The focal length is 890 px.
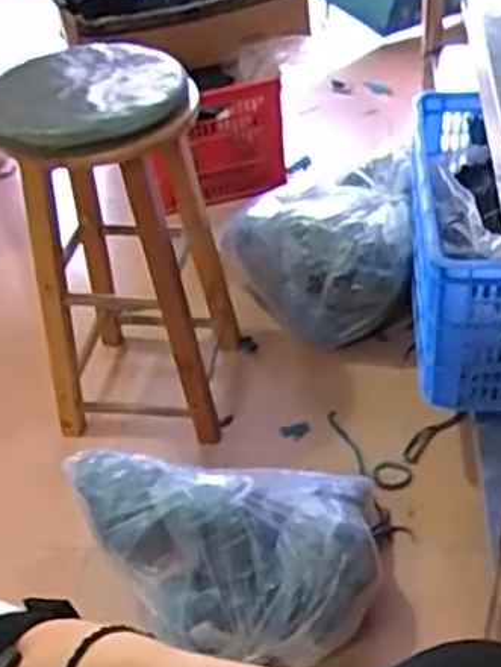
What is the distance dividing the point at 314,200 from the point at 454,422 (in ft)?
1.576

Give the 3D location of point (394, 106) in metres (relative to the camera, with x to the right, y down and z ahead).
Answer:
(0.418, -0.650, 2.627)

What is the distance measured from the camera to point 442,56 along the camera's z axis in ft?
8.053

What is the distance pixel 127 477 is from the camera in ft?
3.912

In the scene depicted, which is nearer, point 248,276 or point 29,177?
point 29,177

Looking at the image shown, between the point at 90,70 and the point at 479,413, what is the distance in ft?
2.550

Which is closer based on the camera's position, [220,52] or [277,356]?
[277,356]

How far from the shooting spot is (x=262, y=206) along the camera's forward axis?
1.737m

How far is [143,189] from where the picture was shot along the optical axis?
4.282 ft

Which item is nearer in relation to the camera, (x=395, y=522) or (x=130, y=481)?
(x=130, y=481)

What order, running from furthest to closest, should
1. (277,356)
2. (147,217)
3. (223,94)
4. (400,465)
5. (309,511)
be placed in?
(223,94) → (277,356) → (400,465) → (147,217) → (309,511)

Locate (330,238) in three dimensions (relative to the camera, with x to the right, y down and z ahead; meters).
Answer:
(0.142, -0.165, 1.573)

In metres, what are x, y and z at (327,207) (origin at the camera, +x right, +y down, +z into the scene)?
(0.142, -0.226, 1.639)

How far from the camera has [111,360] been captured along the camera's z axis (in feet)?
5.756

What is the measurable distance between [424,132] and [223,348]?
1.769 feet

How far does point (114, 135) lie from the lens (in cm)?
121.0

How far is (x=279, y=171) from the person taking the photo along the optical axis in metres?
2.168

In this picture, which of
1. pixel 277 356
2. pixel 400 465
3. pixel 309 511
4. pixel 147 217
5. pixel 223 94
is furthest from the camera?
pixel 223 94

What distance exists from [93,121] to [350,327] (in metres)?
0.651

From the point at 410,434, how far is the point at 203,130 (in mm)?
933

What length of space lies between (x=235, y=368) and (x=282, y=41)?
808 millimetres

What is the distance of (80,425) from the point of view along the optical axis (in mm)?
1628

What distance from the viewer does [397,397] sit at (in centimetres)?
160.7
